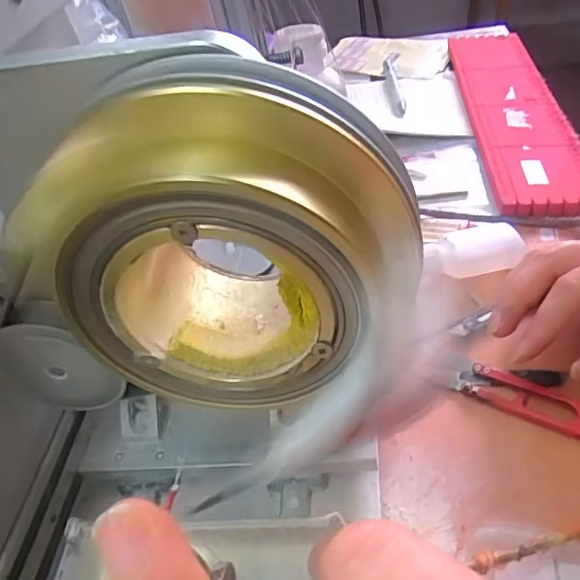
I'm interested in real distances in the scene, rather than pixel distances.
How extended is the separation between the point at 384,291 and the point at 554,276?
0.153 meters

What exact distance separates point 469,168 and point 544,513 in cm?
30.3

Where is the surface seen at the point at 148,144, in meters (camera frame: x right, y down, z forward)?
(-0.037, -0.039, 0.148)

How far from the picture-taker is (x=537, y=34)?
5.601ft

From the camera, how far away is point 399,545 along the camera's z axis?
0.106m

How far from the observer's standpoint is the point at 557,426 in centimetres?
26.6

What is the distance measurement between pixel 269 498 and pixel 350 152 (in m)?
0.177

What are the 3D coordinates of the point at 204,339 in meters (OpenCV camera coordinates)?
(-0.028, 0.017, 0.187)

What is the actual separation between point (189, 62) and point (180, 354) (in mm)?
90

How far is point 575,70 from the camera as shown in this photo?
1.753 meters

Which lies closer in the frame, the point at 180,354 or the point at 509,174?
the point at 180,354

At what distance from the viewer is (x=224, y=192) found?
13.3 centimetres

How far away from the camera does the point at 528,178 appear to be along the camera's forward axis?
406 millimetres

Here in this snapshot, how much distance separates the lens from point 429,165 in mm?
470

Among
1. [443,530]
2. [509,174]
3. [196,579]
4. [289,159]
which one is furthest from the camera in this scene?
[509,174]

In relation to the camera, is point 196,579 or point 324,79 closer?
point 196,579

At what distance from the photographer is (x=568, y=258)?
0.885 ft

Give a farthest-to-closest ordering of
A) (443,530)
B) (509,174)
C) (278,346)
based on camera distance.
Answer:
(509,174) > (443,530) > (278,346)

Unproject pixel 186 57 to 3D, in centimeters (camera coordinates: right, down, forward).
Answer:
(-2.7, -6.3, 15.0)

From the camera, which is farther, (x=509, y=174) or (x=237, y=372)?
(x=509, y=174)

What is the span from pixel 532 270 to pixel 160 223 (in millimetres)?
209

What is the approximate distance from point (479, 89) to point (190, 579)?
0.538m

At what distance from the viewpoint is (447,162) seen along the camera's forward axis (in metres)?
0.471
